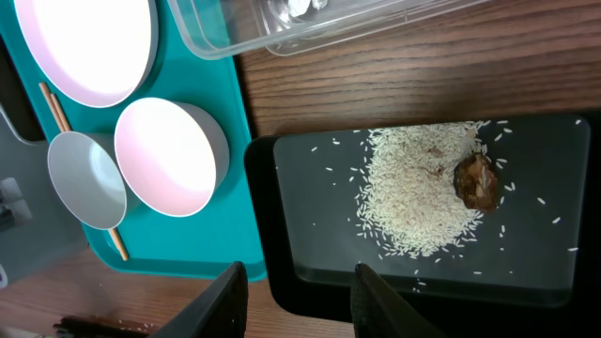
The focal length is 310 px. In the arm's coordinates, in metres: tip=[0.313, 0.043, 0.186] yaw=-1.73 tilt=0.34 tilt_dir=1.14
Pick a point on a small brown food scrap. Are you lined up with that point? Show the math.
Small brown food scrap: at (474, 182)
Going straight down, the gripper lands at: (370, 138)
Gap right in the picture ≈ 0.081 m
Gap up in the picture ≈ -0.021 m
Picture right, in the arm's axes = (cos(yaw), sin(yaw)) = (cos(-1.73), sin(-1.73)) = (-0.159, -0.987)
Picture up, in the arm's axes = (-sin(yaw), cos(yaw)) = (0.987, -0.159)
Move = gap right * picture right + gap up * picture up = 0.081 * (-0.159, -0.987) + (-0.021) * (0.987, -0.159) = (-0.034, -0.077) m
Goal = tip + move = (0.313, 0.043) + (-0.034, -0.077) = (0.279, -0.034) m
Distance to move = sqrt((-0.034)^2 + (-0.077)^2) = 0.084 m
Lined up (within 0.02 m)? 0.084 >= 0.02, so no
